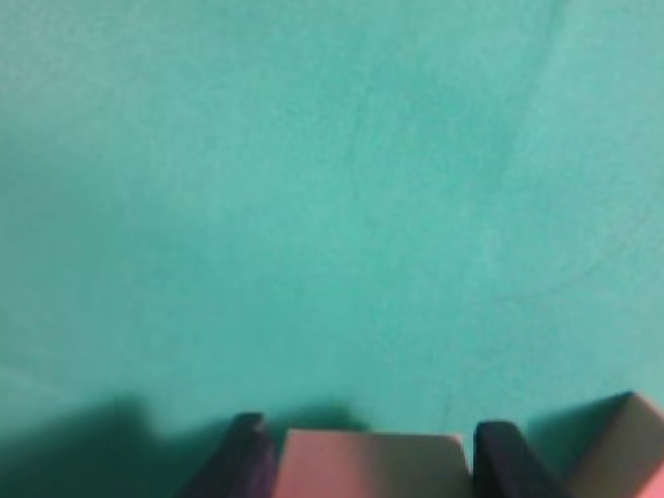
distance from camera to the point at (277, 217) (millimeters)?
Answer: 160 mm
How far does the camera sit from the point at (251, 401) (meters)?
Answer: 0.16 m
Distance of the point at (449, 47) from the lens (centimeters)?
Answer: 15 cm
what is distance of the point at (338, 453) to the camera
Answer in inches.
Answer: 5 in
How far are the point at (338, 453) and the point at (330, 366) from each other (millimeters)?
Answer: 43 mm
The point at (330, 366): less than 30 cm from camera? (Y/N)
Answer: Y
